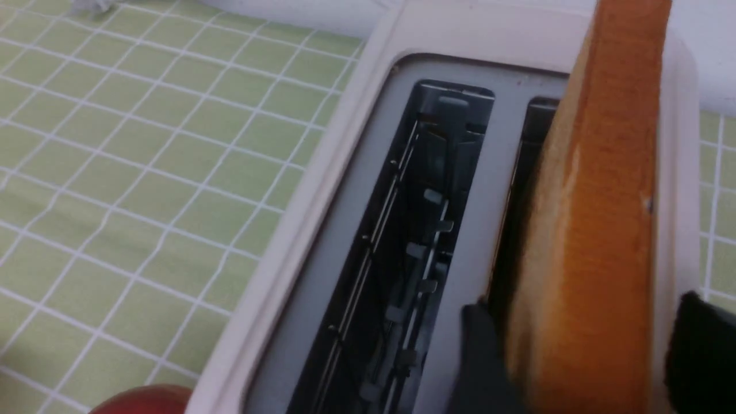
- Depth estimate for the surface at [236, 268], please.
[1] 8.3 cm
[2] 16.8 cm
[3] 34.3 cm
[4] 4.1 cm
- 3
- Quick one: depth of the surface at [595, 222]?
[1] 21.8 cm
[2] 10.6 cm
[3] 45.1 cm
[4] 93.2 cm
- 2
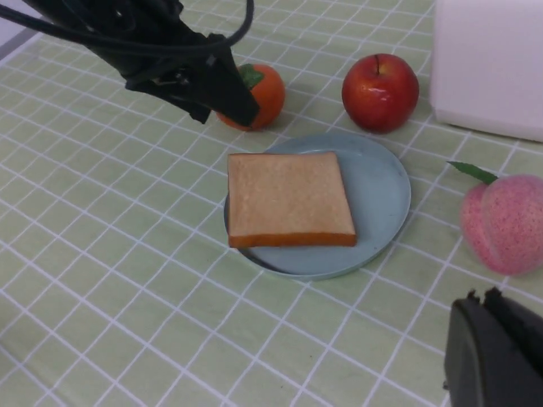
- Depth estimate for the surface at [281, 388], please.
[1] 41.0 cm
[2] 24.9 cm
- 1
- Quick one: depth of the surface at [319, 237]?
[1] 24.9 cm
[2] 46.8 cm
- 2
